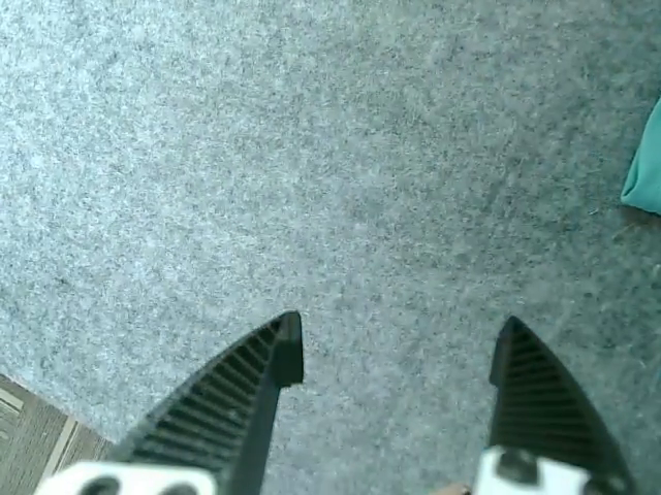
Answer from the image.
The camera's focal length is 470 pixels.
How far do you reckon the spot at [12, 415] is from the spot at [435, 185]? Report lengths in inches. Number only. 47.0
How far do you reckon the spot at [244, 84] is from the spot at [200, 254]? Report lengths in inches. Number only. 4.1
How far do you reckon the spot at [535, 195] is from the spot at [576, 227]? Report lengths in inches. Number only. 1.1
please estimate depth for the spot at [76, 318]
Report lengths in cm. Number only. 30.0
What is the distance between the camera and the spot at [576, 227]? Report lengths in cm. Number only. 24.9
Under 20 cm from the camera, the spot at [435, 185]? No.
